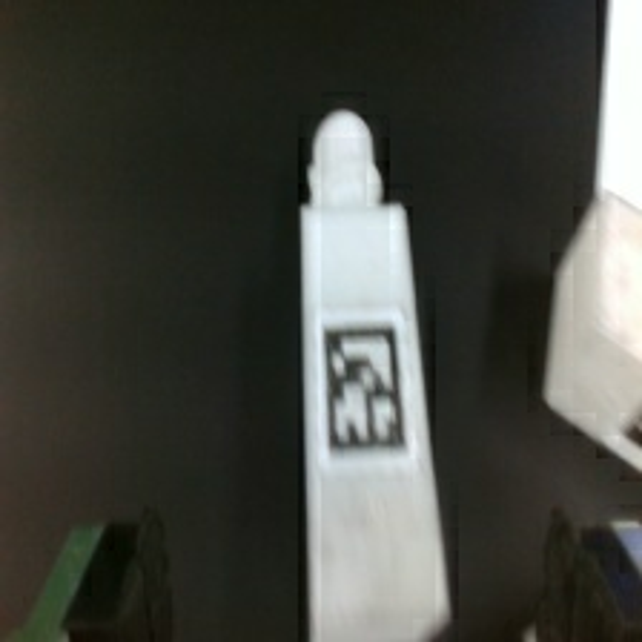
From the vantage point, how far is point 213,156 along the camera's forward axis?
0.575ft

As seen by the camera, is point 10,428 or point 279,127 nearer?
point 10,428

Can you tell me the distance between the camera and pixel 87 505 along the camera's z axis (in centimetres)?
14.0

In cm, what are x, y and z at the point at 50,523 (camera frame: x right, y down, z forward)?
(-8.3, 3.5, 13.7)

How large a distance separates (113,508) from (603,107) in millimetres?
211

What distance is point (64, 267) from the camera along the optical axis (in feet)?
0.52

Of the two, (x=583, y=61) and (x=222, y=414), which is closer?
(x=222, y=414)

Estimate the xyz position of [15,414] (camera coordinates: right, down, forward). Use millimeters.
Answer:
(-99, 18, 145)

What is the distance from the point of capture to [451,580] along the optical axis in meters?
0.14

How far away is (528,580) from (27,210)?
18.5 centimetres

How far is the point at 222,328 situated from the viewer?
157 millimetres

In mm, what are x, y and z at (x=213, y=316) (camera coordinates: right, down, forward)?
(-39, 0, 158)

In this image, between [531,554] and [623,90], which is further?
[623,90]

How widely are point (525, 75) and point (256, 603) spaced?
0.535 feet

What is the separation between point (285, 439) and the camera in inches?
5.85

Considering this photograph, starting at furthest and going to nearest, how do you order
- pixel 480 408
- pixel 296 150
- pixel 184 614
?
pixel 296 150 > pixel 480 408 > pixel 184 614

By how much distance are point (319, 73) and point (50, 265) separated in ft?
0.36

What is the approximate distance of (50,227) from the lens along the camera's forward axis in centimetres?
16.3

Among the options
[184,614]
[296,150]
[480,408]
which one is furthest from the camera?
[296,150]

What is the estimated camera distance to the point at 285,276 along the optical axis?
164 mm

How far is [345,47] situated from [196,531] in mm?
126

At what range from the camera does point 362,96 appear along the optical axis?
18.8cm

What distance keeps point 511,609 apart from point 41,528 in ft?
0.47
